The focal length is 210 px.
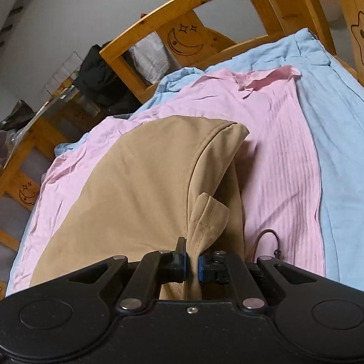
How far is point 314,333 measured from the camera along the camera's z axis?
35mm

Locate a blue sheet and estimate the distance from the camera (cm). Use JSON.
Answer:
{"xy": [358, 140], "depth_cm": 17.1}

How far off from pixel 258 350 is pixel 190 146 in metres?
0.165

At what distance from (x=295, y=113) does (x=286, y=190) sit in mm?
109

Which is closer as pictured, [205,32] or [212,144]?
[212,144]

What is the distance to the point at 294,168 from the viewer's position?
18.9cm

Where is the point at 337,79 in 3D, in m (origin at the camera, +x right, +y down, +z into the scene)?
(0.243, -0.170, 0.237)

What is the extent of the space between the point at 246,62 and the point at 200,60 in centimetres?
15.8

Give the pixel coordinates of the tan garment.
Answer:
(145, 196)

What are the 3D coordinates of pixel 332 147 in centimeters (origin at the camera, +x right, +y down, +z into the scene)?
(16.1, -4.0, 18.3)

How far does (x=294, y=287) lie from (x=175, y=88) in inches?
22.22

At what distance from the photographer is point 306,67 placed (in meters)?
0.281

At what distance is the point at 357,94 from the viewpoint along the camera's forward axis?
0.200 m

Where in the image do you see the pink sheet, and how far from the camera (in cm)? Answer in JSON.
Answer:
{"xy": [274, 145], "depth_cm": 21.8}

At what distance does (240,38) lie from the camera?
149.6cm

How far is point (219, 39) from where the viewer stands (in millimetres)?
740

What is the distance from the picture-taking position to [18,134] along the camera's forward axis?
694 mm

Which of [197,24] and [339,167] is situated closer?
[339,167]

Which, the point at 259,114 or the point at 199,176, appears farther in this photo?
the point at 259,114

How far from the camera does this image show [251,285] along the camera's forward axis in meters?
0.064
